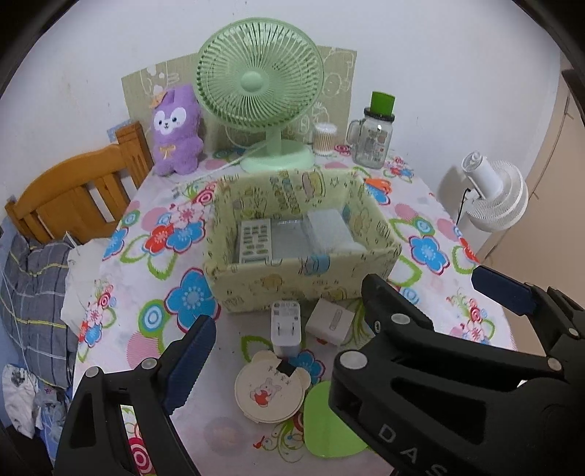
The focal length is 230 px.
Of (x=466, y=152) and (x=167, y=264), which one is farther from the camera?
(x=466, y=152)

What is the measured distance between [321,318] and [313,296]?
2.7 cm

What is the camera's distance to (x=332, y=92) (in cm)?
45.6

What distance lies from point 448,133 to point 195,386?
36.10 inches

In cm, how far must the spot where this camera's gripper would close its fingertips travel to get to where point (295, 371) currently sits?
12.4

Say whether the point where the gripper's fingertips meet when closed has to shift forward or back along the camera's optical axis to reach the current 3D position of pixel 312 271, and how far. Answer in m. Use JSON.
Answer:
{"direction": "forward", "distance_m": 0.071}

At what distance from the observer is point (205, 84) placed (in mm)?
267

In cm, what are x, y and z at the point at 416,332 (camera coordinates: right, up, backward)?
(3.8, -2.4, -6.1)

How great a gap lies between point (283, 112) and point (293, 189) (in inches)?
5.66

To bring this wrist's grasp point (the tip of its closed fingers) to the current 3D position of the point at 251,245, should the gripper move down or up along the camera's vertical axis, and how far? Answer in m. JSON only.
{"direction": "up", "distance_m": 0.049}

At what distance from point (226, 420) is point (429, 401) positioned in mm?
226

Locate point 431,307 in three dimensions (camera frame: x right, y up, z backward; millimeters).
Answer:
(194, -73, -271)

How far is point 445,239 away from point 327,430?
0.373 metres

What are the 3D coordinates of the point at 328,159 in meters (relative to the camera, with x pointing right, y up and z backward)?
(0.083, 0.234, -0.509)

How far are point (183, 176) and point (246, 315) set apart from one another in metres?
0.390

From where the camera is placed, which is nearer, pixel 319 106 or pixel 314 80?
pixel 314 80

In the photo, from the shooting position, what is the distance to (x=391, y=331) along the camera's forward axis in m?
0.064

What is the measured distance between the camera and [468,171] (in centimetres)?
51.8

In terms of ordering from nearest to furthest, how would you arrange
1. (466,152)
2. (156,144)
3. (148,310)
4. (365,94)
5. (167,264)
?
(148,310)
(167,264)
(156,144)
(365,94)
(466,152)

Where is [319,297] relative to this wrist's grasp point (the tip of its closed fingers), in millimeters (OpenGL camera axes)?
(28, -12, -123)

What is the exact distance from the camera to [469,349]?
0.153ft

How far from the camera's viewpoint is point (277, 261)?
0.633ft

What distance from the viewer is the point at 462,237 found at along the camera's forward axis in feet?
1.189

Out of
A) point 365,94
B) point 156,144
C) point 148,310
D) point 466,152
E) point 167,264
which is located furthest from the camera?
point 466,152

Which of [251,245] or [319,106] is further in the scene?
[319,106]

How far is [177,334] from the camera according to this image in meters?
0.242

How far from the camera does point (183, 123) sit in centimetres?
39.2
